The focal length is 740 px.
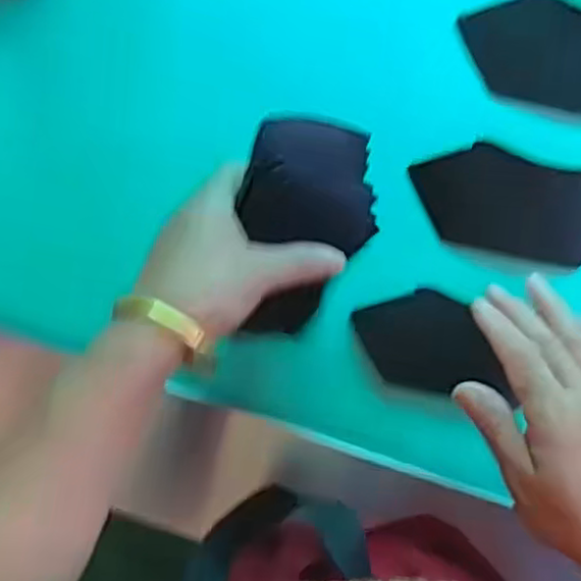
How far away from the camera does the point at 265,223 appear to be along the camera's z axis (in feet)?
1.419

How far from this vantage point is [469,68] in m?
0.505

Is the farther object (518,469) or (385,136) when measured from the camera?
(385,136)

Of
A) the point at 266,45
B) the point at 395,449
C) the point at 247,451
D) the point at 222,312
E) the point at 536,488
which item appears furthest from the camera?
the point at 247,451

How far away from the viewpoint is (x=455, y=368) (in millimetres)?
502

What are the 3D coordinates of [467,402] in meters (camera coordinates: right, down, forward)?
(0.096, 0.060, 0.388)

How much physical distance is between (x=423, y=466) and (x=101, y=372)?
234 millimetres

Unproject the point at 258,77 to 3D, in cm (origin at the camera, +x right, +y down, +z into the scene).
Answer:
(-1.9, -15.2, 55.5)

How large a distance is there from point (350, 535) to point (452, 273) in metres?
0.193

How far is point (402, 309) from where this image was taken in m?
0.513

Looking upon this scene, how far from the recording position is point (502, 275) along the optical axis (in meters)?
0.495

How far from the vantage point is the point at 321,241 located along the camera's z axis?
0.439 metres

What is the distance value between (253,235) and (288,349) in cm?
11.1

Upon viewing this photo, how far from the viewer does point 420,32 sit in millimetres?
521

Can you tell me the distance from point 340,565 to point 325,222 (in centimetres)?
19.3

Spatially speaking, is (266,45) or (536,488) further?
(266,45)

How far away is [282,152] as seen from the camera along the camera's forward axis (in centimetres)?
42.8

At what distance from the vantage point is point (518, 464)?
0.372 metres

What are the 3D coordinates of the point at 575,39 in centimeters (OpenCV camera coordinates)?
(19.5, -17.0, 49.2)

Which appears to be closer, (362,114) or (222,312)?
(222,312)

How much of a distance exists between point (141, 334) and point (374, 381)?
0.614 feet

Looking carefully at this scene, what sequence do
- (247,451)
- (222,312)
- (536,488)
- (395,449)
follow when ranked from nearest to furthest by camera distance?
(536,488) → (222,312) → (395,449) → (247,451)

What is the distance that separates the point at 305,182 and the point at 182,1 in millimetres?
212
